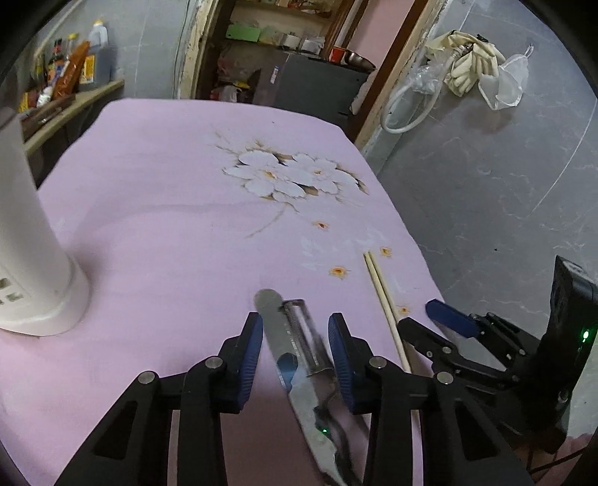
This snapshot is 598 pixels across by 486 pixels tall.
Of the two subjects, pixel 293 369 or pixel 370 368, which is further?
pixel 293 369

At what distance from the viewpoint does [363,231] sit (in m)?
0.233

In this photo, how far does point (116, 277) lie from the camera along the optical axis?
0.419 ft

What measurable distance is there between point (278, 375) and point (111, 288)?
127 mm

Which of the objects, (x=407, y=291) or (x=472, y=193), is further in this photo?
(x=472, y=193)

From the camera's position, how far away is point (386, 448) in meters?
0.038

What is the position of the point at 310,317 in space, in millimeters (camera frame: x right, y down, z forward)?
(10, 39, 157)

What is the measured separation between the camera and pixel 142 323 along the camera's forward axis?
0.117 m

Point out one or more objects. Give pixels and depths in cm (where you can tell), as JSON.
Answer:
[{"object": "butter knife", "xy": [277, 329], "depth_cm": 14.4}, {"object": "pink tablecloth", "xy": [157, 209], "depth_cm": 17.2}, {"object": "white utensil holder", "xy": [26, 239]}]

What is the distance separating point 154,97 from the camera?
50.4cm

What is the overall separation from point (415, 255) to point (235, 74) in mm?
1901

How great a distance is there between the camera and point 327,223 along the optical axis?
22.2 cm

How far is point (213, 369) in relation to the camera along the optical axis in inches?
2.83

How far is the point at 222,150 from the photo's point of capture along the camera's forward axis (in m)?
0.257

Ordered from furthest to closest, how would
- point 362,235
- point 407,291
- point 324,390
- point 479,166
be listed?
point 479,166 → point 362,235 → point 407,291 → point 324,390

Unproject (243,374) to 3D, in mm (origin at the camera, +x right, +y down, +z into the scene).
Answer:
(-19, 42, 77)

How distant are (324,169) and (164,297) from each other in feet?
0.835

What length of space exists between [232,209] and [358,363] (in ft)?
0.548
